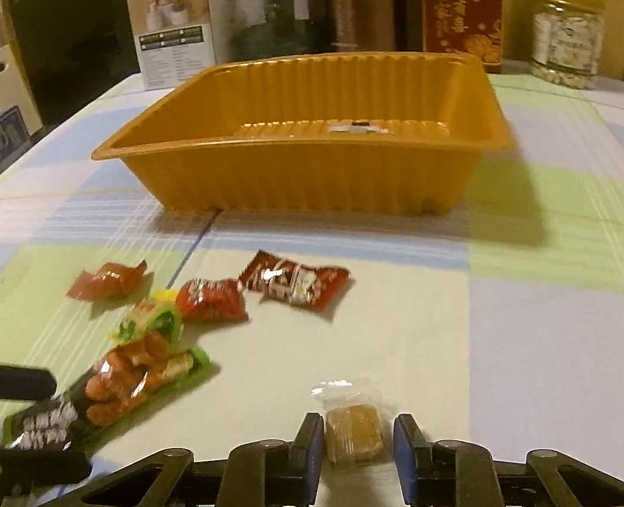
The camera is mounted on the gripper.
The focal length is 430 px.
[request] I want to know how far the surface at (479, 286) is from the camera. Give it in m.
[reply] 0.220 meters
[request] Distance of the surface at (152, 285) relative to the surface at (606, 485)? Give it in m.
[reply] 0.253 meters
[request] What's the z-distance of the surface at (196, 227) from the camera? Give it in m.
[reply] 0.302 meters
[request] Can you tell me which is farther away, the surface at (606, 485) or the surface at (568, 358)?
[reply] the surface at (568, 358)
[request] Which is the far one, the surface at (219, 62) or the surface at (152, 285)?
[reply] the surface at (219, 62)
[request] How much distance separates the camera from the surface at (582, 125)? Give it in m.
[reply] 0.384 meters
